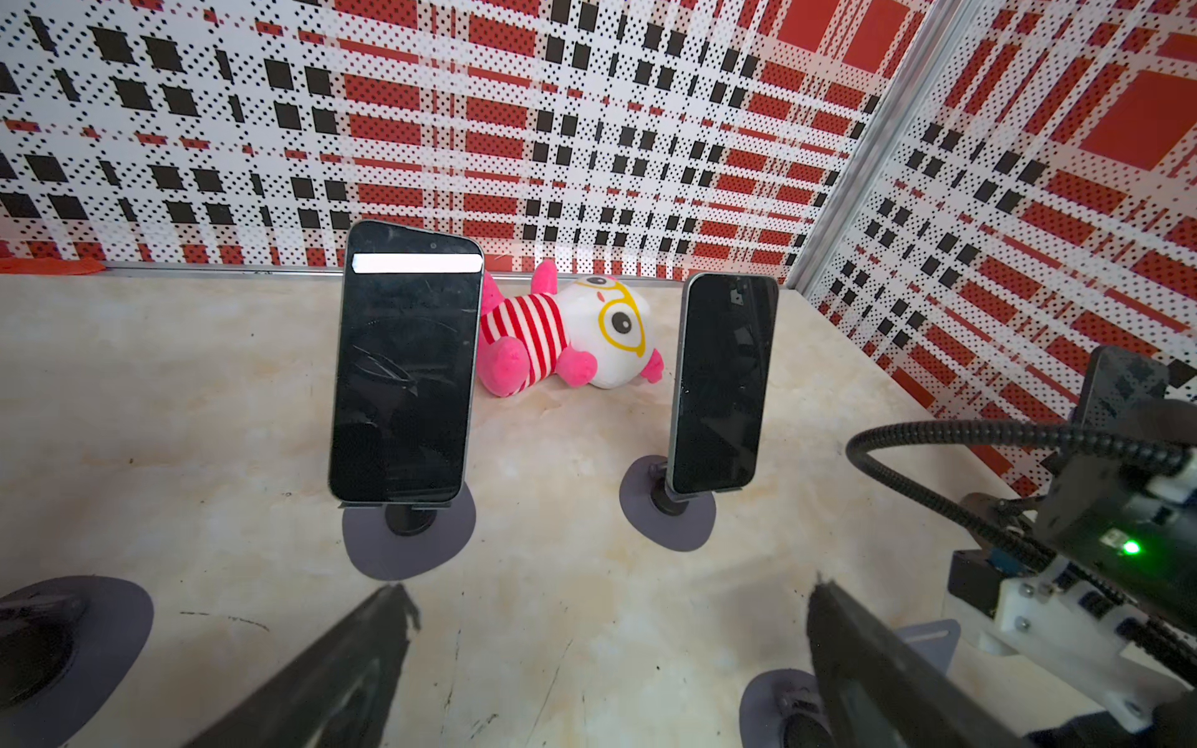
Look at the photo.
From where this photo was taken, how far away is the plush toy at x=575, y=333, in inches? approximately 15.4 in
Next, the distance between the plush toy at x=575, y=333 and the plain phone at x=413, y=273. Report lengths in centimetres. approximately 17.7 cm
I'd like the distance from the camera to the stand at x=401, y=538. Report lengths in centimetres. approximately 28.4 cm
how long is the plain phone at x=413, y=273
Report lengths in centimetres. approximately 14.6 cm
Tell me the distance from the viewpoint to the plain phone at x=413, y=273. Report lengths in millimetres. approximately 234 mm
